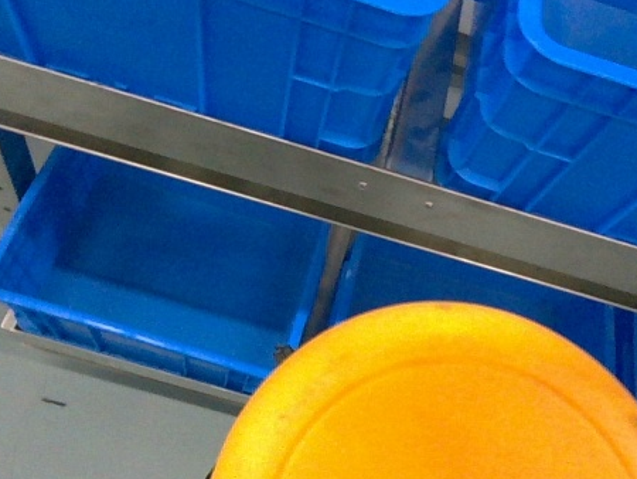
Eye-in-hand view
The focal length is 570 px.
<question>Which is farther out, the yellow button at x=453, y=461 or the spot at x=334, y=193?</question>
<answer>the spot at x=334, y=193</answer>
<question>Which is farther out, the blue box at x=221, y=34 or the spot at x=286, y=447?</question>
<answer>the blue box at x=221, y=34</answer>
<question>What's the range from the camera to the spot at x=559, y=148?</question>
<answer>36.5 cm</answer>
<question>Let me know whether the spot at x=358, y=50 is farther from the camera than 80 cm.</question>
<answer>nope</answer>
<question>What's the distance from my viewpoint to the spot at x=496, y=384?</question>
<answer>9.0 cm</answer>
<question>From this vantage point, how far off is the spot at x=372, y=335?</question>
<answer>9.1 cm</answer>
